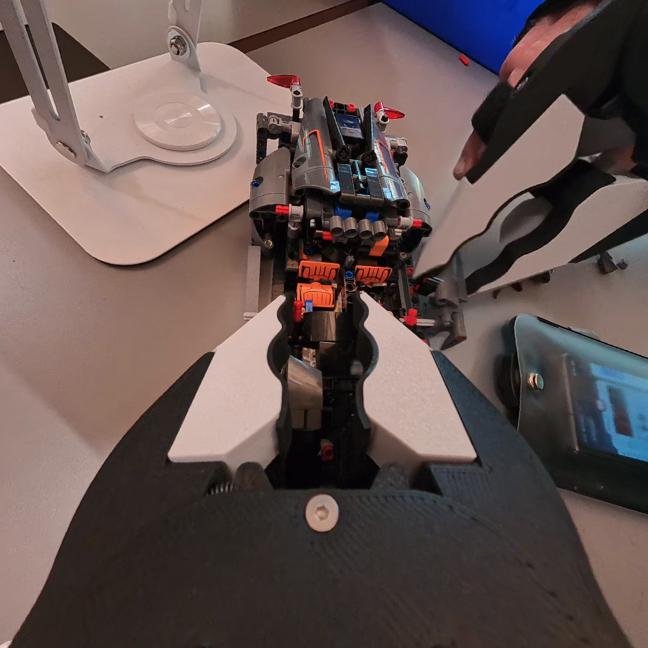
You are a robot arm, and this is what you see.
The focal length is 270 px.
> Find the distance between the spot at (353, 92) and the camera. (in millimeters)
Relative to the camera, the spot at (353, 92) sits at a depth of 284 millimeters.
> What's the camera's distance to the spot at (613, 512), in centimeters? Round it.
The range from the camera to the spot at (613, 512) is 17 centimeters.
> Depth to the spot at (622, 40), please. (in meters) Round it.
The spot at (622, 40) lies at roughly 0.09 meters from the camera.
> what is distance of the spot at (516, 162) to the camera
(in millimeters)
From the viewpoint of this photo, the spot at (516, 162) is 122 millimeters away.
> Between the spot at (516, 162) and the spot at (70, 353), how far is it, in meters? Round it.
The estimated distance from the spot at (516, 162) to the spot at (70, 353) is 0.24 meters.
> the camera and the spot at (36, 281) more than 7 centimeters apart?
Yes.
